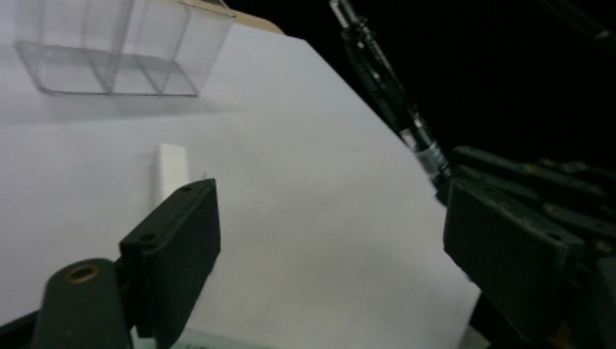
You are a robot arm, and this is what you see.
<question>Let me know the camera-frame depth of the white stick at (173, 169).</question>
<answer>That's 20.6 centimetres.</answer>
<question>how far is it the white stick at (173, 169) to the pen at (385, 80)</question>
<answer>Approximately 14.6 centimetres.</answer>
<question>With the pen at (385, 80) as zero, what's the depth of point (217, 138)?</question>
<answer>Point (217, 138) is 15.1 centimetres farther back.</answer>
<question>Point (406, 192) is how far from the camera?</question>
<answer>Its depth is about 42.0 centimetres.</answer>
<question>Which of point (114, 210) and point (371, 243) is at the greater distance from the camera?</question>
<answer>It would be point (371, 243).</answer>
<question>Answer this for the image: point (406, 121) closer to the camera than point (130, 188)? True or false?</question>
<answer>true</answer>
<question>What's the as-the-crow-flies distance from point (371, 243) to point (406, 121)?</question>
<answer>18.7 centimetres or so.</answer>
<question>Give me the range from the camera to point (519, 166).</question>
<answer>Approximately 16.7 centimetres.</answer>
